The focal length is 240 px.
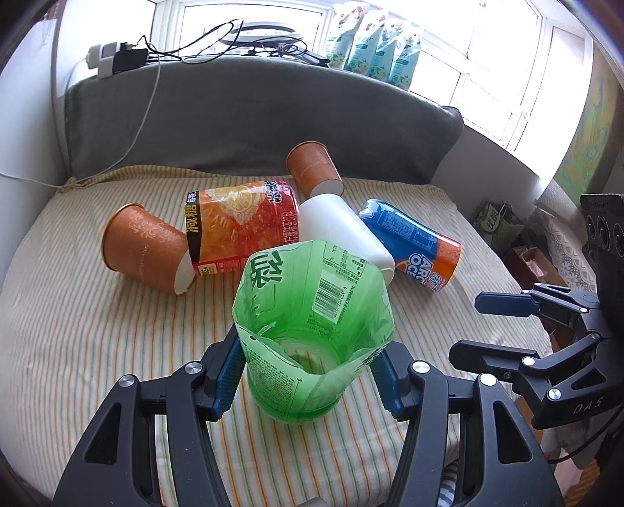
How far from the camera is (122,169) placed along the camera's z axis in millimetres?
306

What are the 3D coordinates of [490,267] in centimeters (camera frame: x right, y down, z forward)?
(30.9, 1.4, 32.0)

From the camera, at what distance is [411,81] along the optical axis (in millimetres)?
456

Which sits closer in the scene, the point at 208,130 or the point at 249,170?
the point at 208,130

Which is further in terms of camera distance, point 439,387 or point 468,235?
point 468,235

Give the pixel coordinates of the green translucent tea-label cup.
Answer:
[312, 335]

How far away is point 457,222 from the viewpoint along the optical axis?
394 millimetres

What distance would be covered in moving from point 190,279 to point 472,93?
1.764 meters

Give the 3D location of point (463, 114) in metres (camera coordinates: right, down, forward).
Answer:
(1.017, -0.942, 1.103)

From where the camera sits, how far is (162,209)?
275 millimetres

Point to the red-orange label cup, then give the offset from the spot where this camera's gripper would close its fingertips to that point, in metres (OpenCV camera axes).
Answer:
(241, 226), offset (-0.051, -0.060, 0.052)

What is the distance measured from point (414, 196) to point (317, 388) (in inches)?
16.78

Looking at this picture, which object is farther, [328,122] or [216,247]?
[328,122]

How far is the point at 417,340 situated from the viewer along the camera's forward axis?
8.28 inches

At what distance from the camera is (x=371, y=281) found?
0.102 metres

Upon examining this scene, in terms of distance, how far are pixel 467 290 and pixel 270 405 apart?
293mm

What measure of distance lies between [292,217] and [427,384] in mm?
158

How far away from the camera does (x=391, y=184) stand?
41.5cm

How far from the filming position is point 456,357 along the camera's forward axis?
0.348 feet
